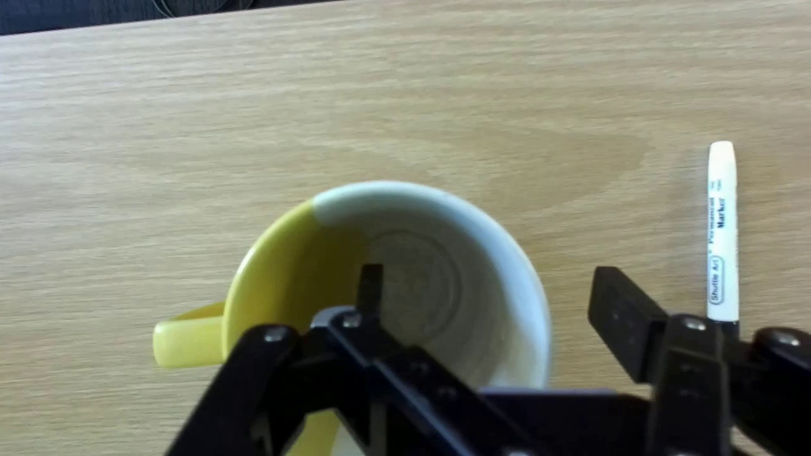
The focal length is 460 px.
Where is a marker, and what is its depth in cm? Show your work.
Pixel: (722, 235)
Endpoints: (723, 140), (723, 322)
Span in the image = 322 - 140 = 182 px
Actual span ≈ 8.7 cm
Distance = focal length · actual span / span in the image = 460 · 8.7 / 182 = 22.0 cm
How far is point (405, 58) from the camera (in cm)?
23.5
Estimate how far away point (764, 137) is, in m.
0.228
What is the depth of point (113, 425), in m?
0.257
